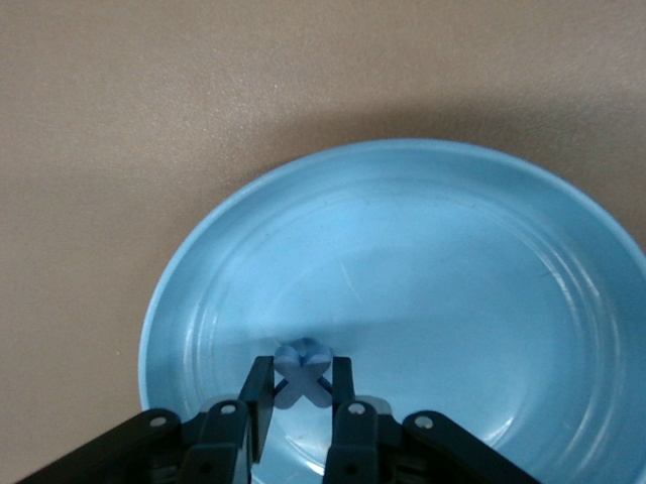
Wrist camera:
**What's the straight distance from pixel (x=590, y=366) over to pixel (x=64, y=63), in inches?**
9.4

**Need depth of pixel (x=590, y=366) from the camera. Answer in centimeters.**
15.6

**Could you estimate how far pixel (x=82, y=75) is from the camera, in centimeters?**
14.9

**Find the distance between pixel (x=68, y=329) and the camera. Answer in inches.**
7.1

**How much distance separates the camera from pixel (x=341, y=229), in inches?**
6.0

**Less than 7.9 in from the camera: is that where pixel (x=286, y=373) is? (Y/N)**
Y

